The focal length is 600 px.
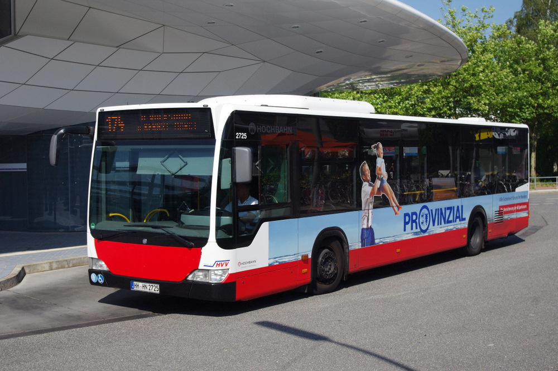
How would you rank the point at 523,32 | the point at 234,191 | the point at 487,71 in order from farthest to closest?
the point at 523,32
the point at 487,71
the point at 234,191

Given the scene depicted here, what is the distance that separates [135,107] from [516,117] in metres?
39.2

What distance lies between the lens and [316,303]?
8.65 m

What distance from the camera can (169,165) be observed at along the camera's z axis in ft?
25.5

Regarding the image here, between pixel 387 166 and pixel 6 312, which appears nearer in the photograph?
pixel 6 312

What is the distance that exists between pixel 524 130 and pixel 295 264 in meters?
9.58

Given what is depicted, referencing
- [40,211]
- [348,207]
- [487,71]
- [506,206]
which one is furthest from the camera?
[487,71]

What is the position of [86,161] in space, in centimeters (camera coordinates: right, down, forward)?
(-585, -73, 1814)

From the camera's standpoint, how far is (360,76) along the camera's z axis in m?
21.0

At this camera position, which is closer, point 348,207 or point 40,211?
point 348,207

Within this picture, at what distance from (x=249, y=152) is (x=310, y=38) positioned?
8.77m

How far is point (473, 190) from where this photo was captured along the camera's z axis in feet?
43.1

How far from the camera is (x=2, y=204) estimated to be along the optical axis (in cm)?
1845

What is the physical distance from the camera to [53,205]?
707 inches

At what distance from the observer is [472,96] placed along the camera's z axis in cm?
4022

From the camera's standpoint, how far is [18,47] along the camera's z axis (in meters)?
13.5

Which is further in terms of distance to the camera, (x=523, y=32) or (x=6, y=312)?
(x=523, y=32)

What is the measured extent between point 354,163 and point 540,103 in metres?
40.8

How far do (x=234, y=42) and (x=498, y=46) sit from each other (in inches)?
1391

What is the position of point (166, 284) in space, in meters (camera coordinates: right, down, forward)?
(-1.46, 1.29, 7.71)

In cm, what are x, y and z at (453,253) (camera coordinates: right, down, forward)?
(410, 159, 1402)

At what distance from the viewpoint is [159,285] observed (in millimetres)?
7758

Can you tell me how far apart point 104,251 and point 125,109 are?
78.9 inches
